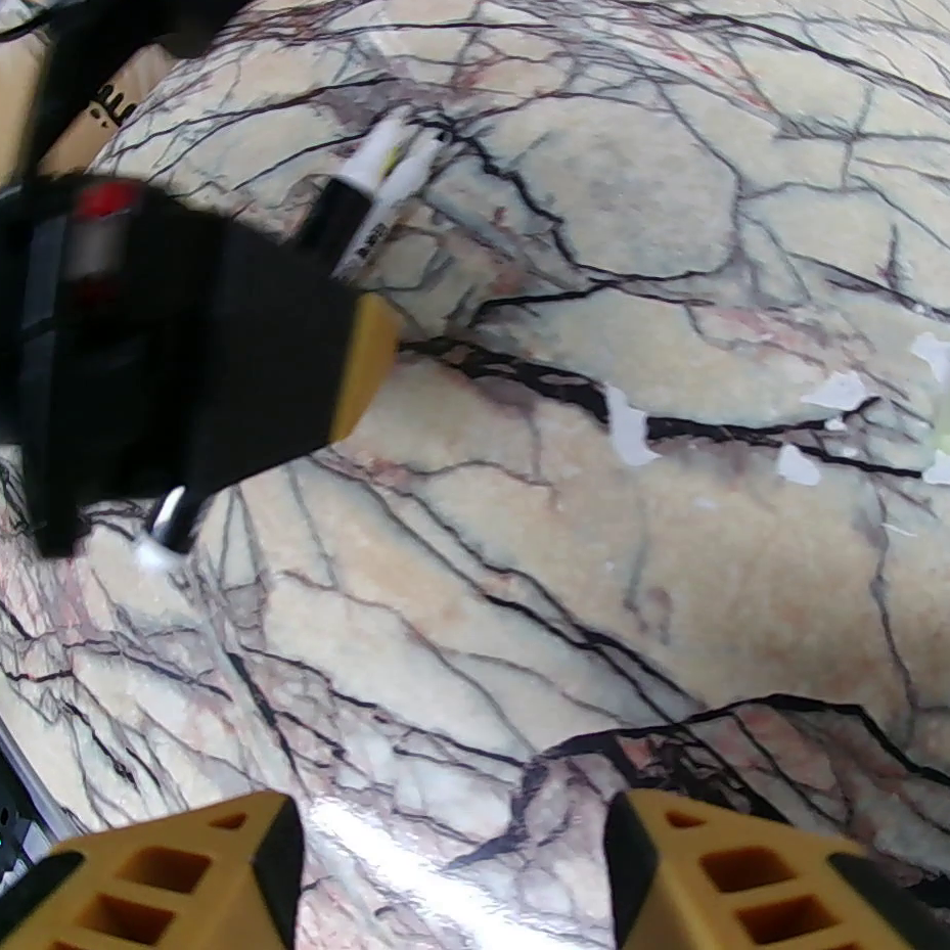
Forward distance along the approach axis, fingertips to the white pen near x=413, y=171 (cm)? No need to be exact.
26 cm
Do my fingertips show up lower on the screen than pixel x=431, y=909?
no
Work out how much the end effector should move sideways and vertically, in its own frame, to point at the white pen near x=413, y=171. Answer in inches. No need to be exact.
left 1 in, then up 2 in
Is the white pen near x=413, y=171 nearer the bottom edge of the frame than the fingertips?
no
